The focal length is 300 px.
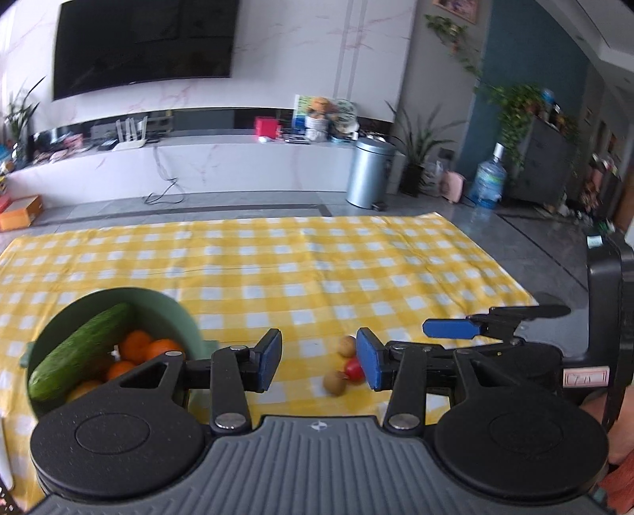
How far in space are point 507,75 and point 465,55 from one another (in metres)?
0.532

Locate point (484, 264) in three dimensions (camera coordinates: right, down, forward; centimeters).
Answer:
(38.4, -0.2, 60.9)

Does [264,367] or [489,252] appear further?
[489,252]

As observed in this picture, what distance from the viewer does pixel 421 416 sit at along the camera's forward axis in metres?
0.062

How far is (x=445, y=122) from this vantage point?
210.3 cm

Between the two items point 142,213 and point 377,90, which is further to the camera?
point 377,90

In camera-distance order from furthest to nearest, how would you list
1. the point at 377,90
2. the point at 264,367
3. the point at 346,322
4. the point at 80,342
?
the point at 377,90, the point at 346,322, the point at 80,342, the point at 264,367

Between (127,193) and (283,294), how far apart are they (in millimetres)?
1570

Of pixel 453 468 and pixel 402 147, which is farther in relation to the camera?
pixel 402 147

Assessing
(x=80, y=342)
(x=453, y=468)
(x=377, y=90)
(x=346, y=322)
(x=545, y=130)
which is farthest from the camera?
(x=545, y=130)

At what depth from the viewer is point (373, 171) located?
1646 millimetres

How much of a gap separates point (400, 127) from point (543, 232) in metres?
1.690

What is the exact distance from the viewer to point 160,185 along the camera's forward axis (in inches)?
60.01

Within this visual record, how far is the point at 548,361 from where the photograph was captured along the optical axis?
124mm

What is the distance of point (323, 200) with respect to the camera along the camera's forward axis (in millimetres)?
1798

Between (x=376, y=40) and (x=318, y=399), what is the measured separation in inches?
85.26

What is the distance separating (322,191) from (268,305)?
157.6 centimetres

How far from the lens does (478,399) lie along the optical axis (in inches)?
2.46

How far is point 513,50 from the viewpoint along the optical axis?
1723 millimetres

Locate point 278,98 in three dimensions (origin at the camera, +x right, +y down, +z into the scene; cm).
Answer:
(-25.9, -107.8, 169.1)

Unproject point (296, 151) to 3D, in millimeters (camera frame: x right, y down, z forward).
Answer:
(-132, -686, 1700)

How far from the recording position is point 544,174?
2.359 metres

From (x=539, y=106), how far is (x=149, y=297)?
3.237 meters
